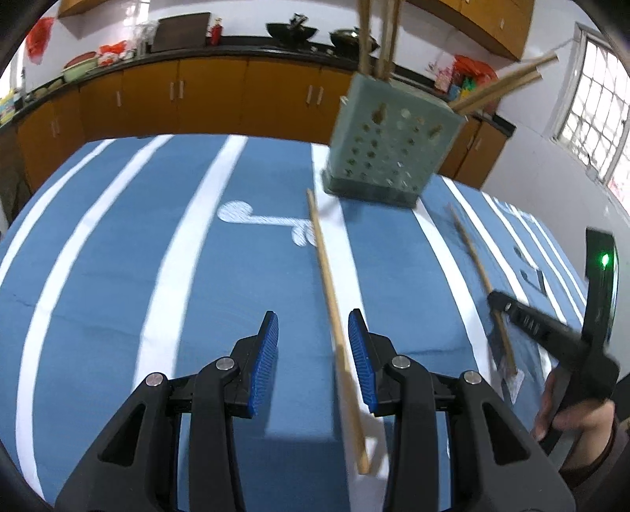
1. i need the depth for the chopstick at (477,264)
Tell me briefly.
Close to 26.1 cm.
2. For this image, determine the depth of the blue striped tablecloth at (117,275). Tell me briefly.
Its depth is about 15.0 cm.
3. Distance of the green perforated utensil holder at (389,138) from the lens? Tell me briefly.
I'd say 22.7 cm.
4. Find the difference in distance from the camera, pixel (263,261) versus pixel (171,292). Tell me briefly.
Roughly 3.9 cm.
